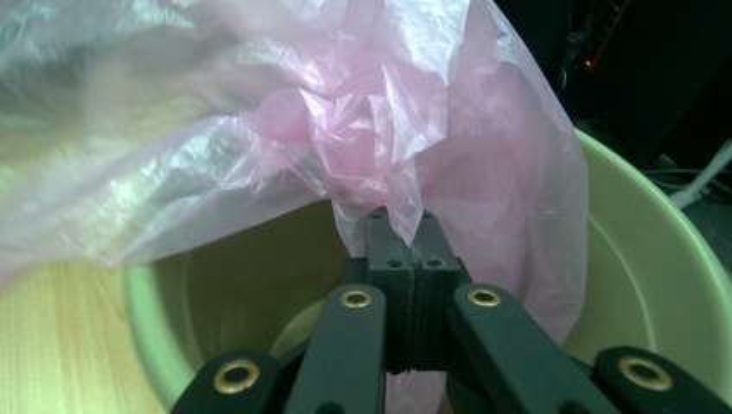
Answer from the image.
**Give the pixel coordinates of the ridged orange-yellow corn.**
I can't tell, because I don't see any ridged orange-yellow corn.

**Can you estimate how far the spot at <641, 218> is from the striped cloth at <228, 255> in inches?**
I don't see a striped cloth.

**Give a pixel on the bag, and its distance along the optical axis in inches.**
<372, 130>, 4.3 inches

